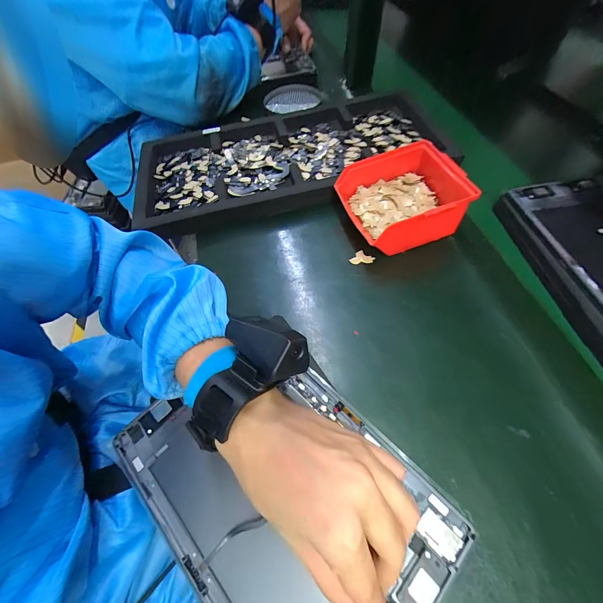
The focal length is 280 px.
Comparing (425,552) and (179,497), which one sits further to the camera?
(179,497)

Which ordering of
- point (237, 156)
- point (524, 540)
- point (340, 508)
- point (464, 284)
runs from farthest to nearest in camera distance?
point (237, 156), point (464, 284), point (524, 540), point (340, 508)

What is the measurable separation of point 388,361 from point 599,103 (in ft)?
3.25

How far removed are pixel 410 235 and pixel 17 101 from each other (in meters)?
0.79

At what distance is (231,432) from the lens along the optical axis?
18.5 cm

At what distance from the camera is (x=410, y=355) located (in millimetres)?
302

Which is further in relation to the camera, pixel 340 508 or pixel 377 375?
pixel 377 375

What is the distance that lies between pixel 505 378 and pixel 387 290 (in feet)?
0.48

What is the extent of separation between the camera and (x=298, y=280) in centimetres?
35.9

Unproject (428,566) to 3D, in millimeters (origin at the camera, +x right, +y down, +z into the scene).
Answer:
(89, 186, 194)

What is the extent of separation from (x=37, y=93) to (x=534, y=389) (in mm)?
909

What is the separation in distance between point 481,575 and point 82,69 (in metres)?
0.81

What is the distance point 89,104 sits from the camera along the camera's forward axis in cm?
51.8

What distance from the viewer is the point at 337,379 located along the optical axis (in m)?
0.29

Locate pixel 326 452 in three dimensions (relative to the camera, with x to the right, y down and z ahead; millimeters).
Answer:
(15, 92, 169)

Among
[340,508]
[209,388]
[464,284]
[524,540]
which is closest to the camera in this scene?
[340,508]

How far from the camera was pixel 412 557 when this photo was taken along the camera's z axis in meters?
0.20

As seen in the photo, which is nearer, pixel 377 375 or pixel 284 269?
pixel 377 375

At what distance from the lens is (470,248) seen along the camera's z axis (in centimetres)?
35.2

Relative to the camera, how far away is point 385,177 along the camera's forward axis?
0.39 meters

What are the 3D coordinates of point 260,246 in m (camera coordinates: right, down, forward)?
(-0.057, -0.077, 0.387)

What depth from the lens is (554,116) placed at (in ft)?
2.33

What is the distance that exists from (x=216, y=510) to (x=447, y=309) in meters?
0.30
